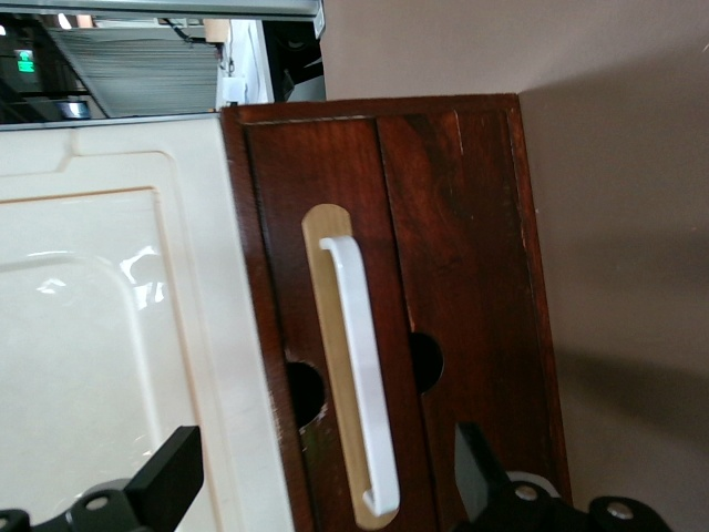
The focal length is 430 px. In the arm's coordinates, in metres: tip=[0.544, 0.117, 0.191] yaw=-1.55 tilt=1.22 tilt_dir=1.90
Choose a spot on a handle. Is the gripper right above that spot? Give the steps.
Handle: pixel (361, 355)
Where the gripper would land: (667, 310)
Error right in the image: about -0.059 m
Error up in the image: about -0.027 m
Image right, in the arm's axes = (cos(yaw), sin(yaw)) = (cos(-1.55), sin(-1.55)) = (0.021, -1.000)
Image up, in the arm's axes = (-sin(yaw), cos(yaw)) = (1.000, 0.021)
Move = error right * image right + error up * image up = -0.059 * (0.021, -1.000) + (-0.027) * (1.000, 0.021) = (-0.028, 0.058) m
Goal = tip + move = (0.544, 0.117) + (-0.028, 0.058) = (0.516, 0.175) m
Distance to move = sqrt((-0.028)^2 + 0.058^2) = 0.064 m
Lined up (within 0.02 m)? 0.064 >= 0.02, so no
